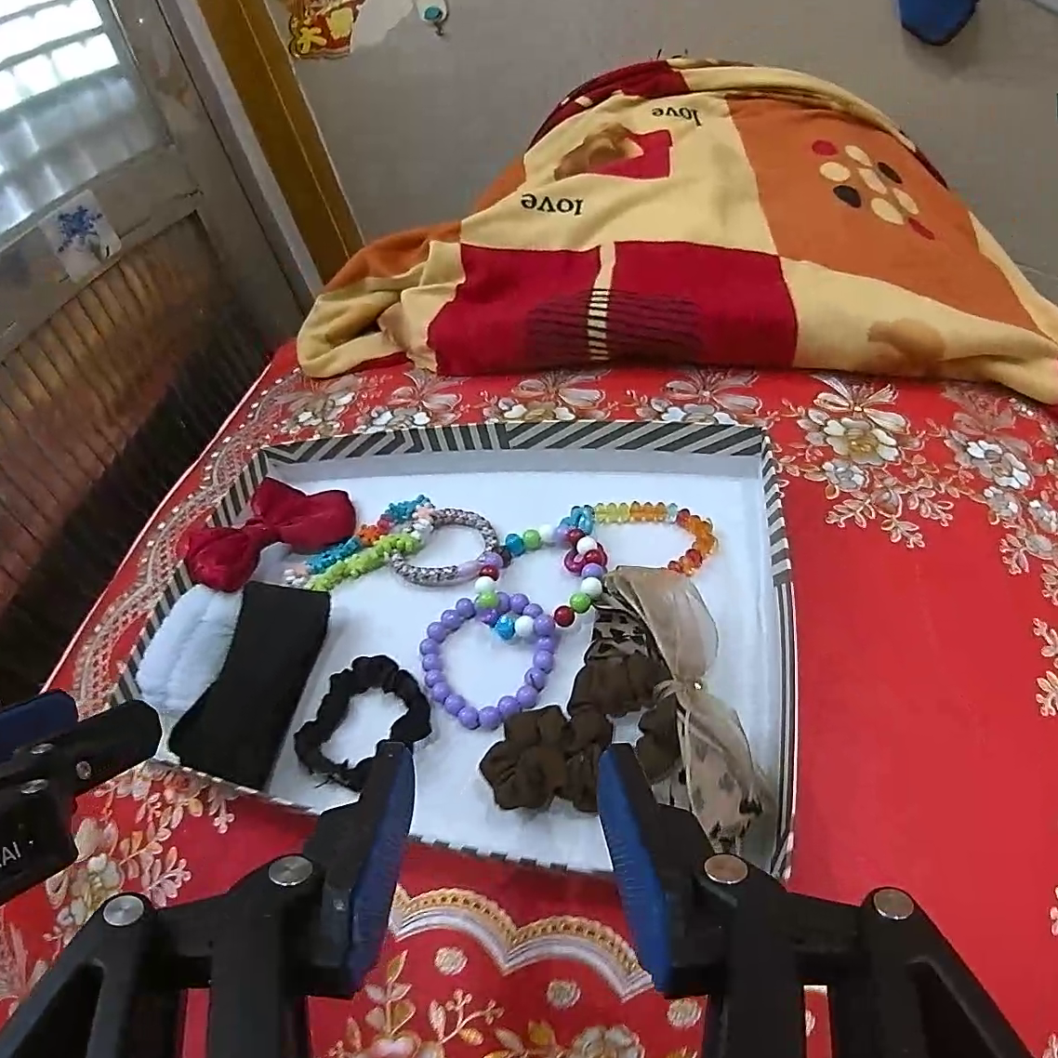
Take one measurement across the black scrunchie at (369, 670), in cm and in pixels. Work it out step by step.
True size ≈ 6.4 cm
Edges: (305, 767), (413, 678)
Size in the image = √((413 − 305)² + (767 − 678)²) = 140 px
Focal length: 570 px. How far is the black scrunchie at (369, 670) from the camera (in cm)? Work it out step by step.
Distance from the camera = focal length × true size ÷ size in the image = 570 × 6.4 ÷ 140 = 26.1 cm
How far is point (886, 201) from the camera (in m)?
0.32
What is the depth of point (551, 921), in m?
0.19
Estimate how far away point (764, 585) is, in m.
0.25
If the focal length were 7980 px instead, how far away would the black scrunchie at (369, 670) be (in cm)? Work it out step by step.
Distance from the camera = focal length × true size ÷ size in the image = 7980 × 6.4 ÷ 140 = 364.8 cm
